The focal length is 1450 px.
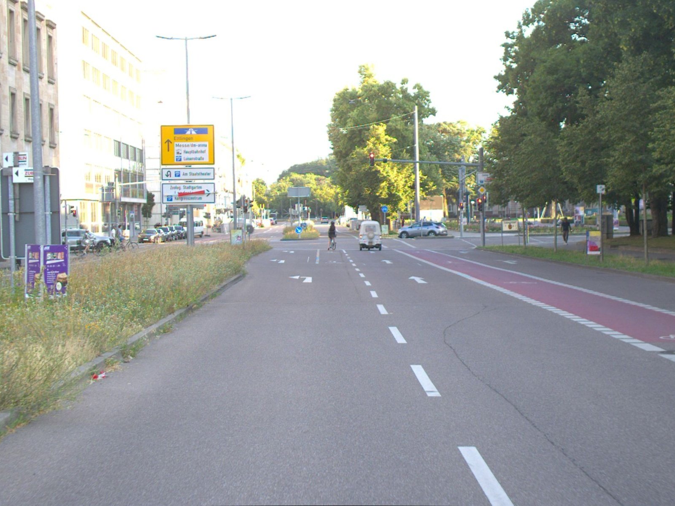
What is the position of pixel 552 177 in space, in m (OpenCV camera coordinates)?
(10.04, -3.50, 67.69)

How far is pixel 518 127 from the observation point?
78.7m

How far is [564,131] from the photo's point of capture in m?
71.7

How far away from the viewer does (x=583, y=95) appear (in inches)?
2809

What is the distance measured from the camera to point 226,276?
33029mm

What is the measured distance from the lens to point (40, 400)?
11206mm

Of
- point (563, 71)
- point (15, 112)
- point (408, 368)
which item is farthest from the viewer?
point (15, 112)

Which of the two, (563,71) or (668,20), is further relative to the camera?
(563,71)

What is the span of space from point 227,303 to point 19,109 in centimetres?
4830

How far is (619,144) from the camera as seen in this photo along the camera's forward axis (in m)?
58.5

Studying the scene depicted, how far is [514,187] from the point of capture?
78360 millimetres

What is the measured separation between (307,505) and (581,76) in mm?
62676

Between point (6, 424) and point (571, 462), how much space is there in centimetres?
399

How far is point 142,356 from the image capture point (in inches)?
655

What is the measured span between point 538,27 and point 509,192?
904cm

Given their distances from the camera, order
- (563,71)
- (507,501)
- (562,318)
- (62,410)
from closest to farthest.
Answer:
1. (507,501)
2. (62,410)
3. (562,318)
4. (563,71)

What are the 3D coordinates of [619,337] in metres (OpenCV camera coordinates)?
(4.01, 1.20, 20.64)

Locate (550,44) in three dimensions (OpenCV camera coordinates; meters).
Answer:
(11.26, -10.92, 76.44)

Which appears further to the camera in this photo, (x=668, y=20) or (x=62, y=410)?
(x=668, y=20)

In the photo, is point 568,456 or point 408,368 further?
point 408,368

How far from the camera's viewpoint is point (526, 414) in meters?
12.3

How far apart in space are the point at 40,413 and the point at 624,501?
4900mm

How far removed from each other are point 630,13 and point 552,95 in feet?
47.6
